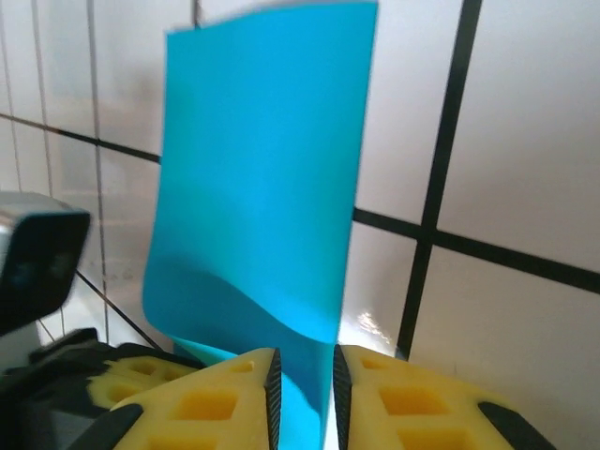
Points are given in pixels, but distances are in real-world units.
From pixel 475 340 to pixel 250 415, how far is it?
0.175 ft

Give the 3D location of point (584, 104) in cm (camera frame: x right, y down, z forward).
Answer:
(5.0, -2.2, 6.5)

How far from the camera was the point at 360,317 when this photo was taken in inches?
4.11

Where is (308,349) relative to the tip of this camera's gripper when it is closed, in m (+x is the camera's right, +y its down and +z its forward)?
(0.001, 0.004, 0.026)

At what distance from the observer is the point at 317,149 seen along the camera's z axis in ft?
0.35

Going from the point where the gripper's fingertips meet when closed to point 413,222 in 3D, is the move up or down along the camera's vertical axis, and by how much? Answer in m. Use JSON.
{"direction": "up", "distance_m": 0.036}

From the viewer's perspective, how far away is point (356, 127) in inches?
3.79

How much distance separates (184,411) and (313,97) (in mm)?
83

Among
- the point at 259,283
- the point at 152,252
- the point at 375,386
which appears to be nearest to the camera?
the point at 375,386

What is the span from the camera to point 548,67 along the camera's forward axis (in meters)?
0.07

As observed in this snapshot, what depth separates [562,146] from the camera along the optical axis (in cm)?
6.8

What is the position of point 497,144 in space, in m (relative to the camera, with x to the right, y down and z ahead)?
(0.040, -0.017, 0.075)

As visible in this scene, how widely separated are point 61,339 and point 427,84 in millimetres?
182

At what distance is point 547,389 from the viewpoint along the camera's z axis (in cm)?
7.5

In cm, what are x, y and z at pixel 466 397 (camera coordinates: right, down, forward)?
(2.9, 3.0, 6.5)

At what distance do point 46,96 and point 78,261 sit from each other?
0.18 m

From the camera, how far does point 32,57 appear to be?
272mm

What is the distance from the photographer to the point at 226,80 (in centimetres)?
12.8

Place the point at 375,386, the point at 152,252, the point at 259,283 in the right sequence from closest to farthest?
the point at 375,386, the point at 259,283, the point at 152,252

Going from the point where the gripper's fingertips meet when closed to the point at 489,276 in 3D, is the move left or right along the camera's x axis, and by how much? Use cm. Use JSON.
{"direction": "right", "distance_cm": 3.9}

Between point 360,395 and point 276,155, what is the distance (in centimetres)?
7.6

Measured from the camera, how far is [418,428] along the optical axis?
0.188 feet

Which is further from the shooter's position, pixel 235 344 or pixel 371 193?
pixel 235 344

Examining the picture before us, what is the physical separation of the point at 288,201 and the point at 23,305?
9.7cm

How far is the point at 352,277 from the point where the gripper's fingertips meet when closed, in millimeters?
27

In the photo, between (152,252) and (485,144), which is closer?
(485,144)

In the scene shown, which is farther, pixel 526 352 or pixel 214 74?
pixel 214 74
